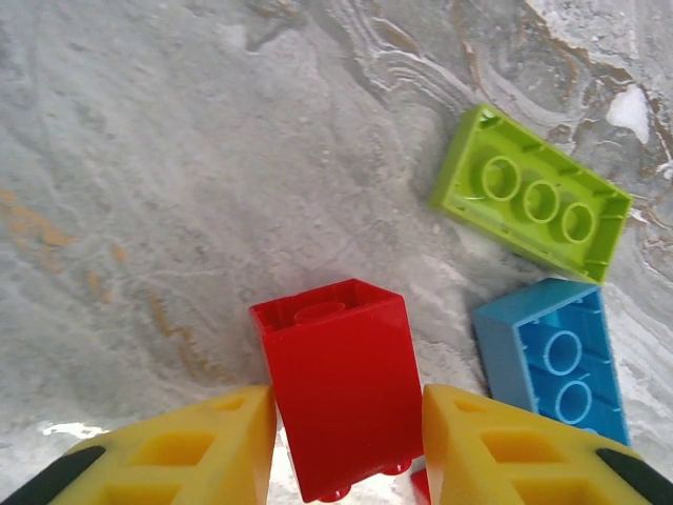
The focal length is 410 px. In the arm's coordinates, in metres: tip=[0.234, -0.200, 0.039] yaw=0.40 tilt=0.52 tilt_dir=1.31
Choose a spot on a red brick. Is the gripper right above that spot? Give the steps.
Red brick: at (337, 389)
Where the gripper would land: (347, 408)
Offset right in the image ≈ -0.005 m
Offset up in the image ≈ 0.007 m
Image right, in the arm's axes = (cos(yaw), sin(yaw)) = (cos(0.40), sin(0.40)) = (0.921, 0.389)
Image up, in the arm's axes = (-sin(yaw), cos(yaw)) = (-0.389, 0.921)
Move = offset right · image right + offset up · image up = -0.005 · (0.921, 0.389) + 0.007 · (-0.389, 0.921) = (-0.007, 0.005) m
New position = tip + move = (0.234, -0.200) + (-0.007, 0.005) = (0.227, -0.195) m
Length of the move = √((-0.007)² + 0.005²) = 0.009 m
Lined up (within 0.02 m)? 0.009 < 0.02, so yes
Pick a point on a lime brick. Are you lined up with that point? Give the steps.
Lime brick: at (532, 194)
Where the gripper would land: (347, 408)
Offset right in the image ≈ 0.066 m
Offset up in the image ≈ 0.051 m
Image right, in the arm's axes = (cos(yaw), sin(yaw)) = (cos(0.40), sin(0.40)) = (0.921, 0.389)
Image up, in the arm's axes = (-sin(yaw), cos(yaw)) = (-0.389, 0.921)
Move = offset right · image right + offset up · image up = 0.066 · (0.921, 0.389) + 0.051 · (-0.389, 0.921) = (0.041, 0.073) m
New position = tip + move = (0.234, -0.200) + (0.041, 0.073) = (0.275, -0.127) m
Length of the move = √(0.041² + 0.073²) = 0.084 m
Lined up (within 0.02 m)? 0.084 ≥ 0.02, so no
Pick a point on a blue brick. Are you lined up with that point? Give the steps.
Blue brick: at (552, 358)
Where the gripper would land: (347, 408)
Offset right in the image ≈ 0.066 m
Offset up in the image ≈ 0.002 m
Image right, in the arm's axes = (cos(yaw), sin(yaw)) = (cos(0.40), sin(0.40)) = (0.921, 0.389)
Image up, in the arm's axes = (-sin(yaw), cos(yaw)) = (-0.389, 0.921)
Move = offset right · image right + offset up · image up = 0.066 · (0.921, 0.389) + 0.002 · (-0.389, 0.921) = (0.060, 0.028) m
New position = tip + move = (0.234, -0.200) + (0.060, 0.028) = (0.294, -0.172) m
Length of the move = √(0.060² + 0.028²) = 0.066 m
Lined up (within 0.02 m)? 0.066 ≥ 0.02, so no
